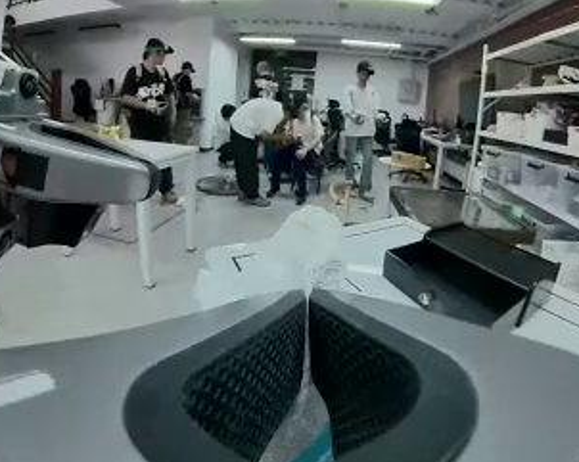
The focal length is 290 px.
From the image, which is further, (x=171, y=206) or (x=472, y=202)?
(x=171, y=206)

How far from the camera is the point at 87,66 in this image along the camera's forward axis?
4.659 metres

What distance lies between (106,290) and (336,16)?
5249mm

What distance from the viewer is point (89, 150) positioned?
0.147 m

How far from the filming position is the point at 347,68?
4.763 metres

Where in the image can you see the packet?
(294, 240)

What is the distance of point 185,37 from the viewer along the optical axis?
4.506 meters

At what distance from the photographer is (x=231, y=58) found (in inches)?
198.91

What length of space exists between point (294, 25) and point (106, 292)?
16.984ft

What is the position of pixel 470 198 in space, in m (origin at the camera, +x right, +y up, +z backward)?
(1.098, 0.147, -1.581)

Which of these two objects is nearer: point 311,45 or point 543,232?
point 543,232

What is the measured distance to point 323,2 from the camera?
3581 mm

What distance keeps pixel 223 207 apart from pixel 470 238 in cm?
269.2

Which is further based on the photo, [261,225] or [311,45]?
[311,45]

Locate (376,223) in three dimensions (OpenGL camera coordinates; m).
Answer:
(0.253, 0.016, -0.833)

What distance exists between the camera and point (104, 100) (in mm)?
4870

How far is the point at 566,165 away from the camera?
4.751 feet

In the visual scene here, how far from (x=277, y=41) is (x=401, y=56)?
247.4 cm
